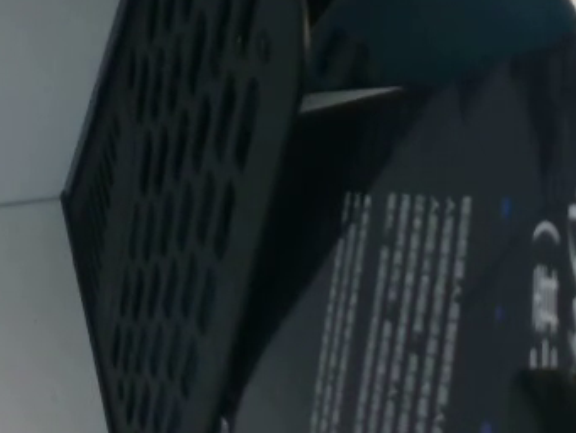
the spot at (0,225) distance from lens = 0.476 metres
the spot at (54,58) range from camera = 0.399 metres
the spot at (53,246) depth estimate = 0.482 metres
more remote of the spot at (110,14) and the spot at (10,185) = The spot at (10,185)
the spot at (29,36) camera depth = 0.381 metres
the spot at (21,242) camera depth = 0.476 metres
real distance the spot at (21,242) to the spot at (54,58) = 0.112 metres
spatial distance the spot at (29,36) to the spot at (110,14) = 0.032 metres
